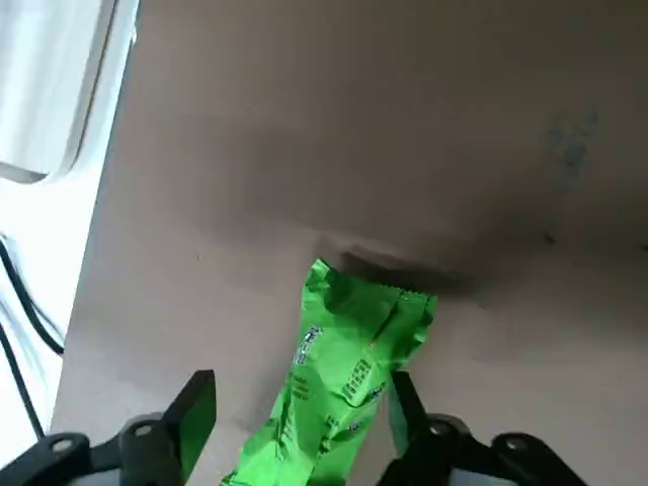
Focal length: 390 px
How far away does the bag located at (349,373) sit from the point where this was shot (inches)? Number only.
6.2
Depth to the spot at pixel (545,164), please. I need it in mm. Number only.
169
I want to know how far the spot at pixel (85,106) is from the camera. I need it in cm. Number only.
26.7
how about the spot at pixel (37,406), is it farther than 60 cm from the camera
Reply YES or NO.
NO.
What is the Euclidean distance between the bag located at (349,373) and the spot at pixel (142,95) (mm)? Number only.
216
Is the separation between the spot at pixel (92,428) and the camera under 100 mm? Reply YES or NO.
NO.
